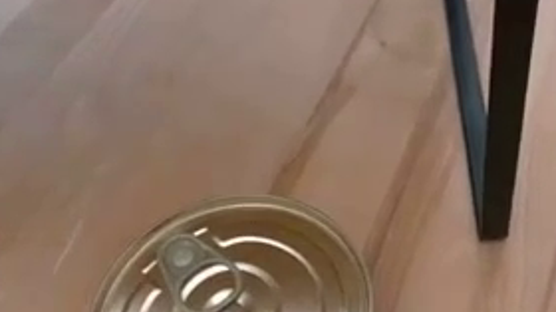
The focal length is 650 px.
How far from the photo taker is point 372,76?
0.32m

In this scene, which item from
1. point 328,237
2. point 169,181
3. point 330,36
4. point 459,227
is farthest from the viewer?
point 330,36

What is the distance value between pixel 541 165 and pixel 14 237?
22.9cm

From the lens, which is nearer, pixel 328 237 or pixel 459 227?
pixel 328 237

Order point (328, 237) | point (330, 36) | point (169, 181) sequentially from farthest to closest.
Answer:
point (330, 36)
point (169, 181)
point (328, 237)

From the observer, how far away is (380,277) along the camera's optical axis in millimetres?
245

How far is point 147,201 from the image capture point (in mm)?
291

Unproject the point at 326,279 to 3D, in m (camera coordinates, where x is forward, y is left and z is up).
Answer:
(0.201, -0.016, -0.039)

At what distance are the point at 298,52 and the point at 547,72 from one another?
0.12 meters

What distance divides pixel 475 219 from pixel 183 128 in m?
0.14

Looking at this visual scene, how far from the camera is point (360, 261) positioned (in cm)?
20.4

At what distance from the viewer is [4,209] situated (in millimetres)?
303

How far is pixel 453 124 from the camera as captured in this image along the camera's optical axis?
291mm

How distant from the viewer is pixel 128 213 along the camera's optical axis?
289 millimetres

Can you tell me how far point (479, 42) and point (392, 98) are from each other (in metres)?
0.06

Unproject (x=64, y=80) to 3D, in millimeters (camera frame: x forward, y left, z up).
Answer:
(356, 107, 37)

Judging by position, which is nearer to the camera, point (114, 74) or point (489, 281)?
point (489, 281)

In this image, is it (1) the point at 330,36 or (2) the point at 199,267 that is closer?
(2) the point at 199,267

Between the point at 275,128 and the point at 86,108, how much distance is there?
0.320ft

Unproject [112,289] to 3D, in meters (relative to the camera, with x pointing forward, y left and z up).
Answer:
(0.213, 0.053, -0.043)

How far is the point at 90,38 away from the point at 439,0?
0.19 metres

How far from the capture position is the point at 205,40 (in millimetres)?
358

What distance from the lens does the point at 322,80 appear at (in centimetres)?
32.4
